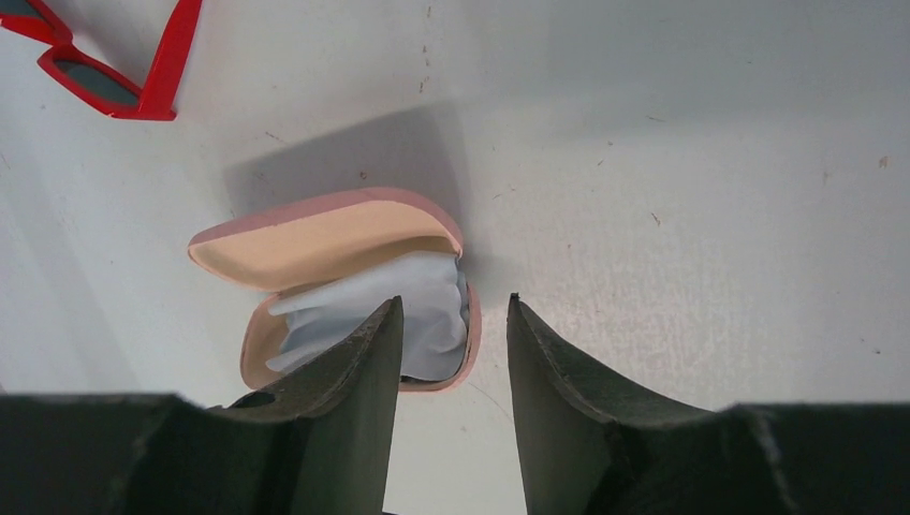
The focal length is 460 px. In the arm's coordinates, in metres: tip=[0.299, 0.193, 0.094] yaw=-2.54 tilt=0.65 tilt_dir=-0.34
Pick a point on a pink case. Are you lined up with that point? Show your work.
Pink case: pixel (285, 249)
Where the gripper would land if lowered straight down: (525, 233)
Offset right in the image: about -0.122 m
Offset up in the image: about -0.017 m
Image right, in the arm's axes = (cos(yaw), sin(yaw)) = (cos(-2.54), sin(-2.54)) = (-0.824, -0.566)
Image up, in the arm's axes = (-sin(yaw), cos(yaw)) = (0.566, -0.824)
Move = offset right * image right + offset up * image up = -0.122 * (-0.824, -0.566) + (-0.017) * (0.566, -0.824) = (0.091, 0.083) m
Goal = tip + move = (0.299, 0.193) + (0.091, 0.083) = (0.390, 0.276) m
Distance to move = sqrt(0.091^2 + 0.083^2) = 0.123 m
Lined up (within 0.02 m)? 0.123 >= 0.02, so no
